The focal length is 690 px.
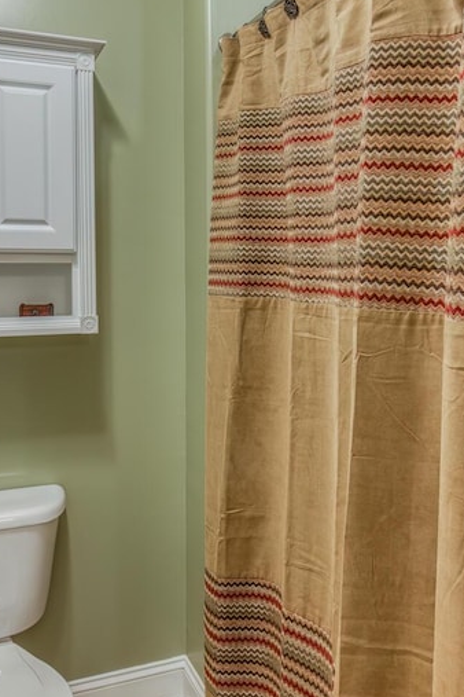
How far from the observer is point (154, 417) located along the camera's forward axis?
208 centimetres

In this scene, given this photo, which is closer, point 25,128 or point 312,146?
point 312,146

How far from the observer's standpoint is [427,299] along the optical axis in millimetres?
1084

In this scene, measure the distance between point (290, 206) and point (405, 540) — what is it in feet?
2.45

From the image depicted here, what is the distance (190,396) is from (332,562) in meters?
0.87

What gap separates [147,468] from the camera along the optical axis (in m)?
2.08

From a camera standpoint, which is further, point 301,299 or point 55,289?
point 55,289

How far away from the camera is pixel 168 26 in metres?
2.09

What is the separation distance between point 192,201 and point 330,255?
0.78 metres

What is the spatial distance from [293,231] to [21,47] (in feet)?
2.72

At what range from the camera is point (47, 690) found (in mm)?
1460

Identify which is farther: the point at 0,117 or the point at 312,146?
the point at 0,117

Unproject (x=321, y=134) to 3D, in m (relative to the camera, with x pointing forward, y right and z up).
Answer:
(1.41, 0.17, 0.41)

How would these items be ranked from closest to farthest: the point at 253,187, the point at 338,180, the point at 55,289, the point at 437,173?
the point at 437,173 → the point at 338,180 → the point at 253,187 → the point at 55,289

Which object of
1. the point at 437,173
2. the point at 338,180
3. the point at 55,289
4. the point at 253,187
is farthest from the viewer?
the point at 55,289

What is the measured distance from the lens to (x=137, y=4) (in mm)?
2051

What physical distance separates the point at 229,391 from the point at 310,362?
28 centimetres

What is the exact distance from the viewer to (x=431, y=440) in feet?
3.58

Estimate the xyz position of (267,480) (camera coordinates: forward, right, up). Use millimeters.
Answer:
(1633, 83, -319)

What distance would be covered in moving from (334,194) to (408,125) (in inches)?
9.8

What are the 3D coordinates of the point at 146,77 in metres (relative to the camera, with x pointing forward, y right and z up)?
(2.06, -0.25, 0.76)

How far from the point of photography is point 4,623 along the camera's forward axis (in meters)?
1.71

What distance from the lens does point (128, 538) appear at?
6.73 feet
